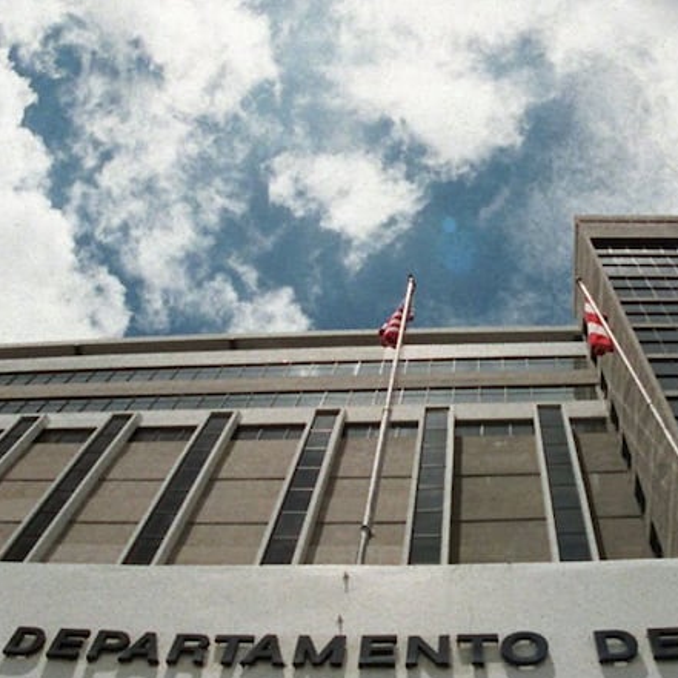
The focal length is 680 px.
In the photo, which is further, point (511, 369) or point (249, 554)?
point (511, 369)

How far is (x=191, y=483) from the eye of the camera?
26.3 meters

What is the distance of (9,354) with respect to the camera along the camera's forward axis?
40.6 meters

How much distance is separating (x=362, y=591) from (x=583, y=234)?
3095cm

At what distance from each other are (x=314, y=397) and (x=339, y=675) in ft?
74.1

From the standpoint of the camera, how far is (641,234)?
3520 centimetres

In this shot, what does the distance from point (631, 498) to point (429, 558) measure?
811cm

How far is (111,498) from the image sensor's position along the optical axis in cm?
2636

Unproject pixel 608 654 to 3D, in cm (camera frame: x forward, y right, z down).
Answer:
(851, 372, 440)

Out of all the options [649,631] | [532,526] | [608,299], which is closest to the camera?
[649,631]

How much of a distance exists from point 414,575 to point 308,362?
2420 centimetres

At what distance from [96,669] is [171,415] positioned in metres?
21.6

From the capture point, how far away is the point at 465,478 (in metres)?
24.4

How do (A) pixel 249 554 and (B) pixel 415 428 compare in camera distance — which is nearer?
(A) pixel 249 554

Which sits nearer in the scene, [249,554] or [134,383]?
[249,554]

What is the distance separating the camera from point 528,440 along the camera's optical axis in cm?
2600

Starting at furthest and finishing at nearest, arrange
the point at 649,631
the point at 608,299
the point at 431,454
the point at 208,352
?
the point at 208,352, the point at 608,299, the point at 431,454, the point at 649,631

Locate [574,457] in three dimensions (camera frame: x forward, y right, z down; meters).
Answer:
(24.42, 8.93, 4.47)

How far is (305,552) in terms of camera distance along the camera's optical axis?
22.1 metres

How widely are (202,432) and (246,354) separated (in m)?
6.94

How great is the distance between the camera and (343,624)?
977 cm

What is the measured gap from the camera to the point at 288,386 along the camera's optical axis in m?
32.4

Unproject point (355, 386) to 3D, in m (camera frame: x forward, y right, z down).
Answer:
(31.45, 0.84, 2.24)
